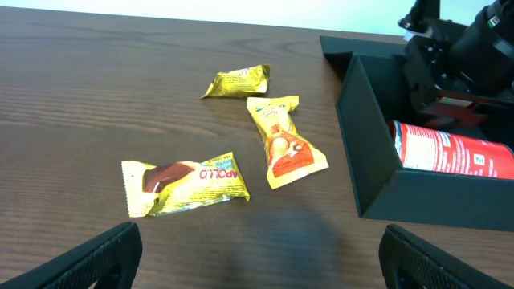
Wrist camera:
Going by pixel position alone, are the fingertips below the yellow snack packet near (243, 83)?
yes
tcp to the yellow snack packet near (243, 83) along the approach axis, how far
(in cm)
28.9
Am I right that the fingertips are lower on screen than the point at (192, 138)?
yes
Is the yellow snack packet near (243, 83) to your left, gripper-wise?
yes
